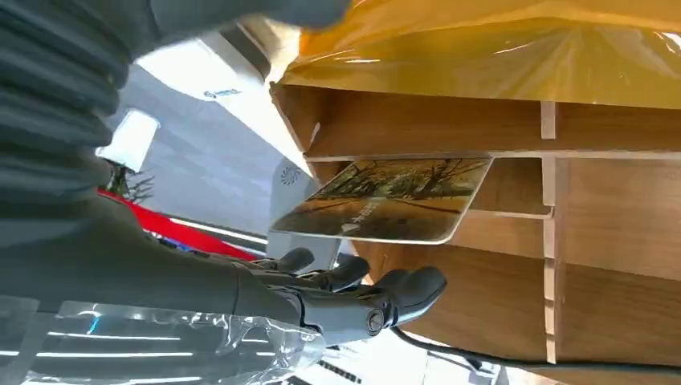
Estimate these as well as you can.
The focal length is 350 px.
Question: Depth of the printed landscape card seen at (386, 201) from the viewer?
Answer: 3.9 inches

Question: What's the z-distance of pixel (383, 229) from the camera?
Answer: 3.3 inches

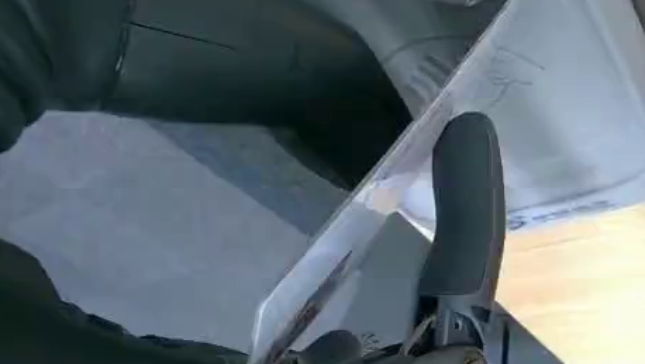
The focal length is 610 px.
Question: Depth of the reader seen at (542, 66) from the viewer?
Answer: 5.2 inches

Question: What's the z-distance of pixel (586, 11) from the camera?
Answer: 4.7 inches

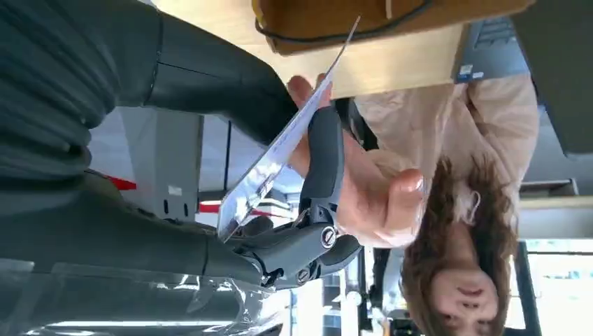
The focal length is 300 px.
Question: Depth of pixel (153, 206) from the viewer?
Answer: 38.7 inches

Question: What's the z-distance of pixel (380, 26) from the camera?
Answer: 9.2 inches

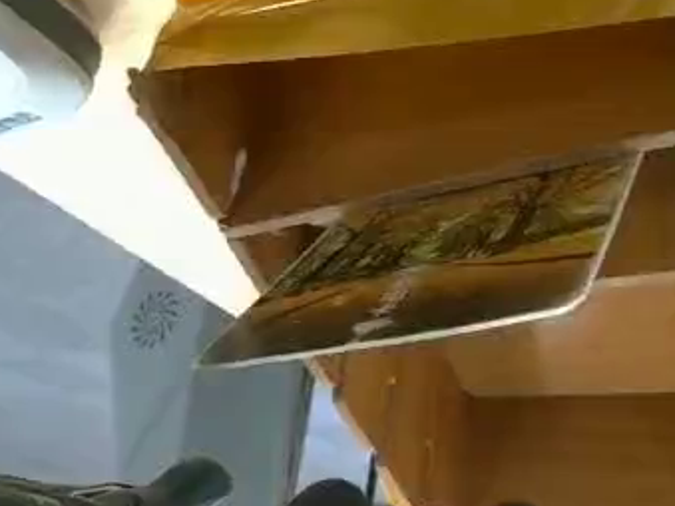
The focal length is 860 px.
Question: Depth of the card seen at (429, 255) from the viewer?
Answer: 4.9 inches

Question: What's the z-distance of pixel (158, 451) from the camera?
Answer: 44.7 inches

